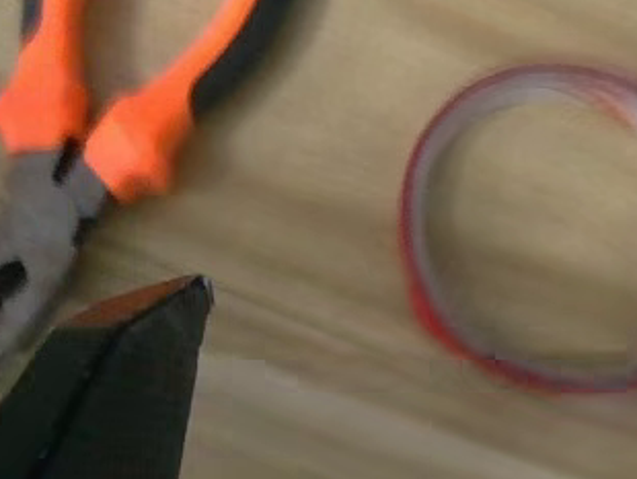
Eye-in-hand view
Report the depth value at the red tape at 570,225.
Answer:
20.4 centimetres.
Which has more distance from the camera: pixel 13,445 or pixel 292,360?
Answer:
Pixel 292,360.
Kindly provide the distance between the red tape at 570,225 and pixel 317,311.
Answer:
6.9 centimetres.
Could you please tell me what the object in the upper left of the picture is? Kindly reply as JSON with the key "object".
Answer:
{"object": "pliers"}
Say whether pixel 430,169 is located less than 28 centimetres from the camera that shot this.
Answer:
Yes.
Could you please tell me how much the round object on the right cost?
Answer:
Sorry, the photo can't show its price.
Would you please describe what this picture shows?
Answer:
A pair of pliers with orange and black handles and a red ring that looks like a roll of tape lie on a wood-grain surface, with a dark pointed gripper finger reaching in from the lower left.
